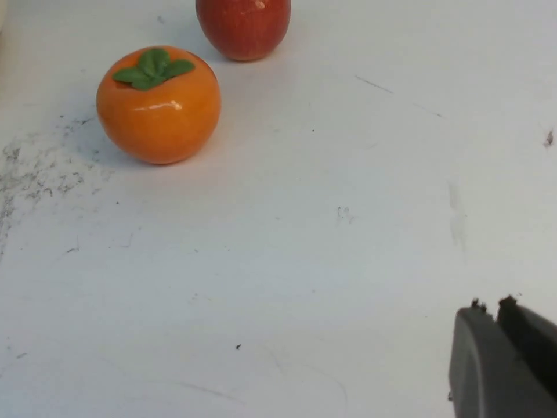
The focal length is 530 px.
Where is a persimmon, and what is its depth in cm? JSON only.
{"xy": [158, 97], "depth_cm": 33.3}
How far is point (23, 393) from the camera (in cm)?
25.0
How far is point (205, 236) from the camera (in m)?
0.32
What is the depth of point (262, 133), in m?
0.39
